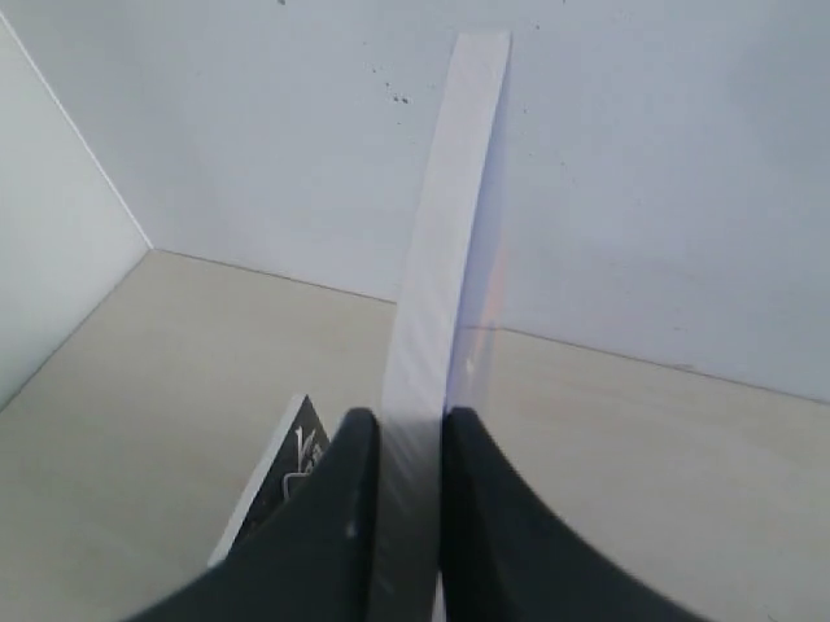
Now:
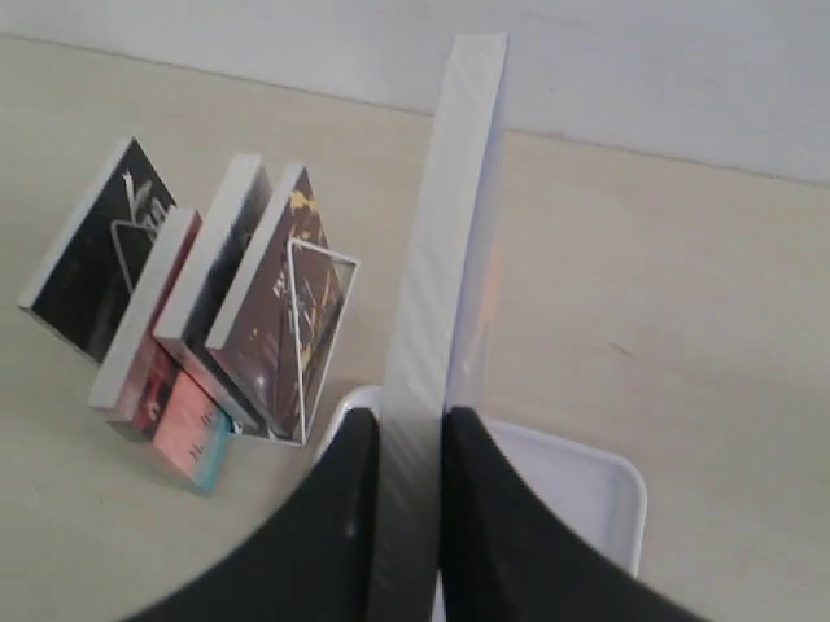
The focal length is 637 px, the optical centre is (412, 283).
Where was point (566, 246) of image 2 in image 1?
[703, 489]
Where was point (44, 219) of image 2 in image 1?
[195, 431]
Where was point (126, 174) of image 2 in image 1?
[298, 429]
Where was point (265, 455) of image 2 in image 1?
out of view
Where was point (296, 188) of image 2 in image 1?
hidden
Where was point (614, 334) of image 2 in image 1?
[766, 598]
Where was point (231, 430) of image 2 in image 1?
out of view
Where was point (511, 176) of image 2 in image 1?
[638, 407]
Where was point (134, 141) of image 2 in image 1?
[306, 398]
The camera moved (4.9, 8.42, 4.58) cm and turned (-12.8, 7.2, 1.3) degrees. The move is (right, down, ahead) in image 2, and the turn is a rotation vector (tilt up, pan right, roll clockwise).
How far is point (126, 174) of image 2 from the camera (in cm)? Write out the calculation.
Match in image 1: (298, 429)
Lens distortion: small
Corrected for the turn = (298, 429) rotated by (12.8, -7.2, -1.3) degrees = (219, 290)
Parallax in y = 290 - 174 = 116 px
Pixels from centre = 290 - 283 = 7 px
Depth = (focal length * move down - pixels from centre * move ahead) / parallax = (637 * 8.42 - 7 * 4.58) / 116 = (5363.54 - 32.06) / 116 = 5331.48 / 116 = 46.0 cm
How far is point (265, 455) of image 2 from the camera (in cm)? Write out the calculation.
Match in image 1: out of view, so can't triangulate
Depth ≈ 55.4 cm
